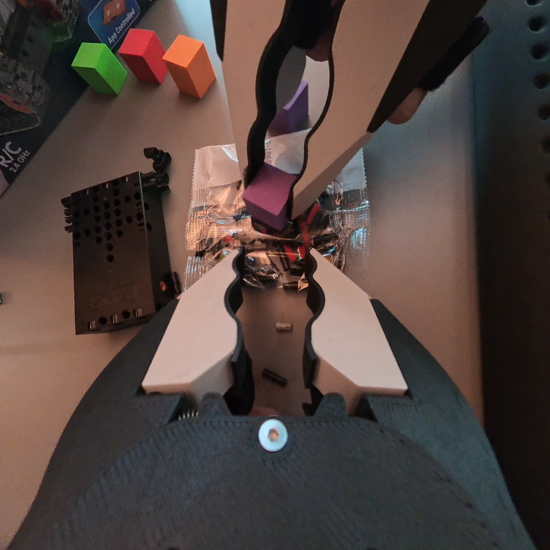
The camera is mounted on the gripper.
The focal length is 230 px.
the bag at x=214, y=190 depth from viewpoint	177 mm
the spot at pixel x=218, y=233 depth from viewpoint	166 mm
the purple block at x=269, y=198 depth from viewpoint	131 mm
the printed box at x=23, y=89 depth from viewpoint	188 mm
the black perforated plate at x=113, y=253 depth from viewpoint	156 mm
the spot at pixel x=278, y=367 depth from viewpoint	149 mm
